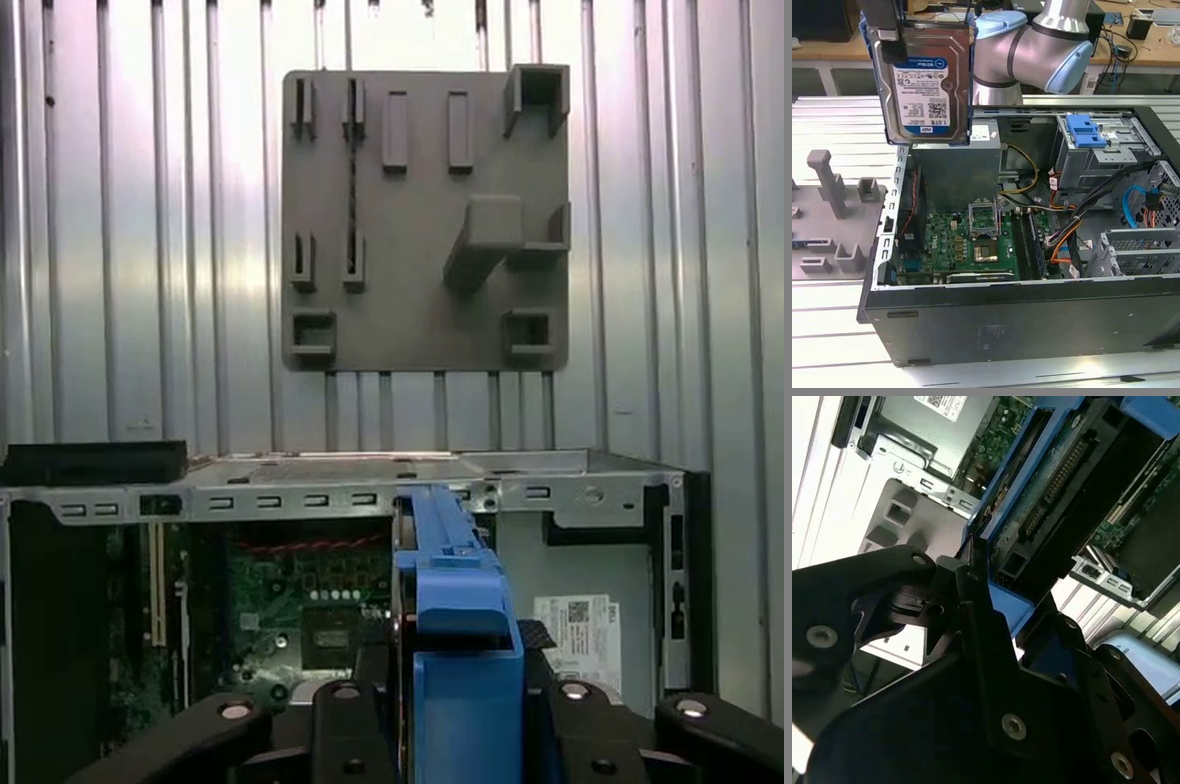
Input: What's the extra depth of the surface at (222, 634) beyond the surface at (556, 703)?
Output: around 33.5cm
Input: Estimate how far from the lens the surface at (468, 427) is.
Output: around 47.5cm
Input: quick check: the surface at (492, 664) or the surface at (179, 341) closer to cam?
Output: the surface at (492, 664)
